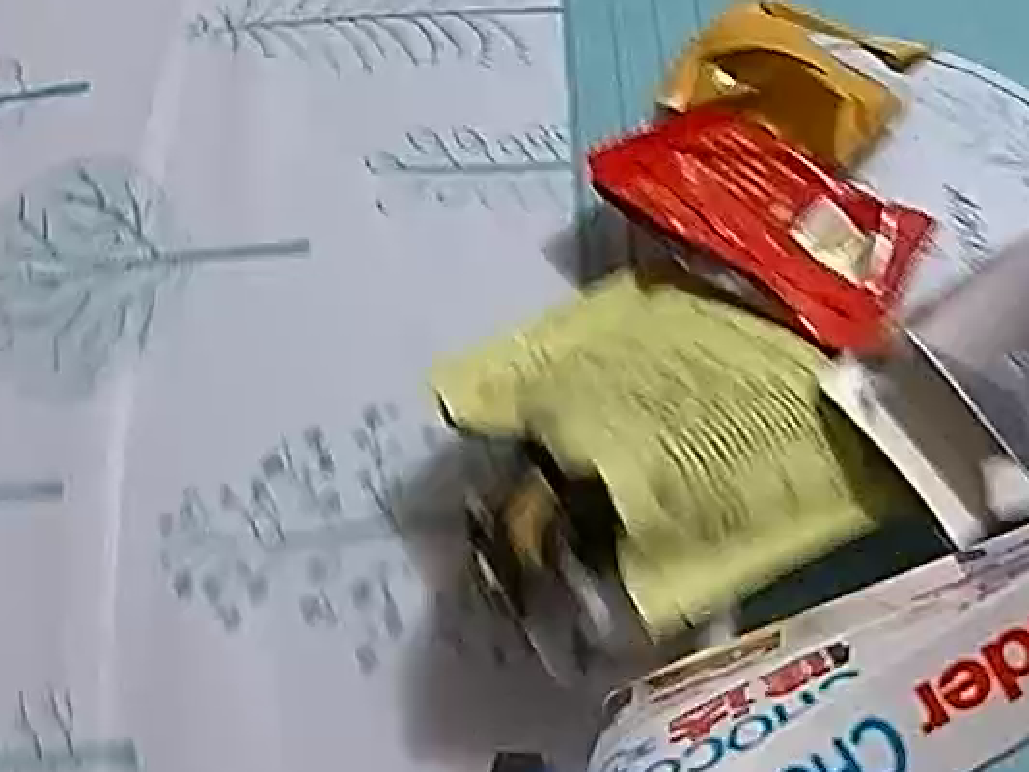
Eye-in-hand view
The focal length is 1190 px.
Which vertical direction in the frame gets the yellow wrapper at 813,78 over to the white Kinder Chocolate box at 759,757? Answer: Down.
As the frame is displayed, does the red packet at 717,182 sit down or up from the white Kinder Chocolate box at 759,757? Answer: Up.
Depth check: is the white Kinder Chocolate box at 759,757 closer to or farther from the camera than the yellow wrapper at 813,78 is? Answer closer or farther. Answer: Closer.
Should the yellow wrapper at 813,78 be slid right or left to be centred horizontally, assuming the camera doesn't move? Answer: Left.
